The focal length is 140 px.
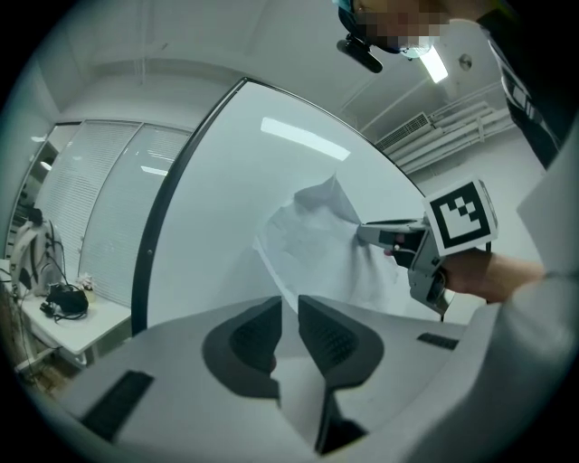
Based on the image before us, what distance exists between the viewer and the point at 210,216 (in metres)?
0.143

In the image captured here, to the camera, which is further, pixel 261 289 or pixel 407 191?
pixel 407 191

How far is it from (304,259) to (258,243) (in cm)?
6.2

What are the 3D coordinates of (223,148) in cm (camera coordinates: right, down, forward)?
(-9.7, -11.9, 16.9)

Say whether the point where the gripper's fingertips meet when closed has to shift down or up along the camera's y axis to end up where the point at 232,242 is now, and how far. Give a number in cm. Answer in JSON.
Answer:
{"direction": "up", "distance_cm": 3.9}

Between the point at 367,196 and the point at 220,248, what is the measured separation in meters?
0.310

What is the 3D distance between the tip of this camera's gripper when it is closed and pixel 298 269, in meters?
0.056

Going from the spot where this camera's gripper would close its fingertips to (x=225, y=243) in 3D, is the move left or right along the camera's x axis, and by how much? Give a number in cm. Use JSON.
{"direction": "left", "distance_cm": 8.0}

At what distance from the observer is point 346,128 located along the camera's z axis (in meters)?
0.347

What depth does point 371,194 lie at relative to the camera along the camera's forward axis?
0.966ft

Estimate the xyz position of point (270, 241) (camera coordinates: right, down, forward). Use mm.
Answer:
(-23, 14, 162)

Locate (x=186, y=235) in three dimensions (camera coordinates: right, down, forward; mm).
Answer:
(-112, 6, 127)

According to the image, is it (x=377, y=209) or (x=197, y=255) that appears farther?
(x=377, y=209)

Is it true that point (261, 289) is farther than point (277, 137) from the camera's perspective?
No

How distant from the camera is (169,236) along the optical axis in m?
0.119

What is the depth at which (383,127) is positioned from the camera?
139.7 centimetres

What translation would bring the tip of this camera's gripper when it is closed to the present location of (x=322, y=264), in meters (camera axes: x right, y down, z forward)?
(0.037, -0.006, 0.073)

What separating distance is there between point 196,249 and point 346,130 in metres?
0.478

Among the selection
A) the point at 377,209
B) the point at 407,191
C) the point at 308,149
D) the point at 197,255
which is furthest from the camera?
the point at 407,191

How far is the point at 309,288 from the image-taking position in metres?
0.166

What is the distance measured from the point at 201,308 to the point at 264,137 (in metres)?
0.263

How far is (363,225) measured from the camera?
21.7 cm

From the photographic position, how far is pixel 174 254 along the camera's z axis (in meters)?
0.117

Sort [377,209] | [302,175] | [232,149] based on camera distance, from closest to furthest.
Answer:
[232,149]
[302,175]
[377,209]

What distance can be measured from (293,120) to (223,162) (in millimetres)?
197

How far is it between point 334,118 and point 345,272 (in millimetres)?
429

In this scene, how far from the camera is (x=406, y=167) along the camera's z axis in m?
1.506
